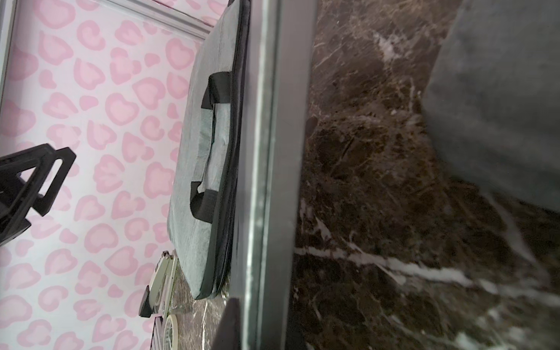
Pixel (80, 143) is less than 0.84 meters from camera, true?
yes
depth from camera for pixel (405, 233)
Pixel (405, 233) sits about 148 millimeters away.
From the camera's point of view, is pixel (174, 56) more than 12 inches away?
yes
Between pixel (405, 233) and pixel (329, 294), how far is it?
Just about 70 millimeters.
